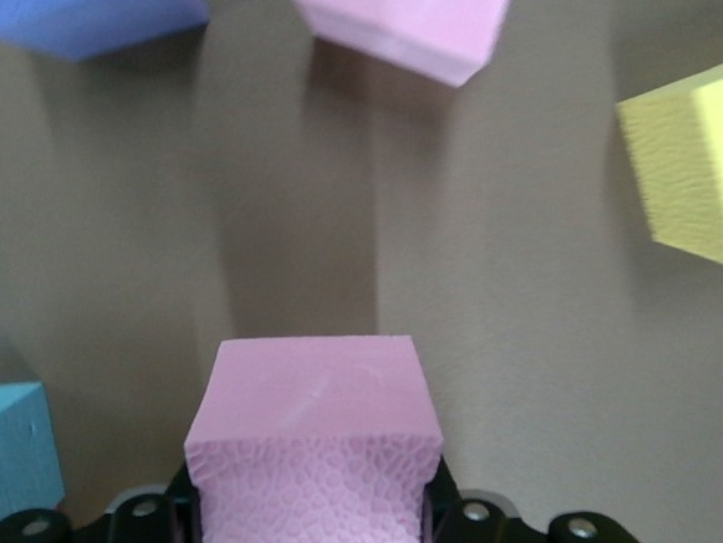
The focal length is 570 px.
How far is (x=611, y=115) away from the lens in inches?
9.19

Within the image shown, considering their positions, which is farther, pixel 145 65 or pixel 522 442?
pixel 522 442

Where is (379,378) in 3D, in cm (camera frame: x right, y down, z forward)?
(0.4, 2.8, 14.8)

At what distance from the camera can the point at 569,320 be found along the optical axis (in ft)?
0.824

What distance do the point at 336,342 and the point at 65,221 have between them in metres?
0.153

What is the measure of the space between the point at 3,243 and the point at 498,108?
0.733 ft

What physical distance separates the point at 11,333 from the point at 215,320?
0.317ft

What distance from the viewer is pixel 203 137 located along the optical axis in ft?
0.784

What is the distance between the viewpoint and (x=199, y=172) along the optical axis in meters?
0.242

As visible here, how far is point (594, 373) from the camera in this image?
0.840 ft

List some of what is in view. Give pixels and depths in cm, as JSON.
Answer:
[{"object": "pink cube", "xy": [308, 473], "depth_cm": 12.6}]

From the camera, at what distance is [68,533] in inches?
4.49

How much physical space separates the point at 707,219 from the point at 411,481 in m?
0.142

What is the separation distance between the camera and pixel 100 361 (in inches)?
10.28

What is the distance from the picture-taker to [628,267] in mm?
246

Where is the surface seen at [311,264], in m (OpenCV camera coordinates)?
(-0.022, -0.003, 0.249)

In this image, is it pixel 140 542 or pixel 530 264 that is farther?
pixel 530 264

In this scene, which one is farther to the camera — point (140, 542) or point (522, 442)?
point (522, 442)
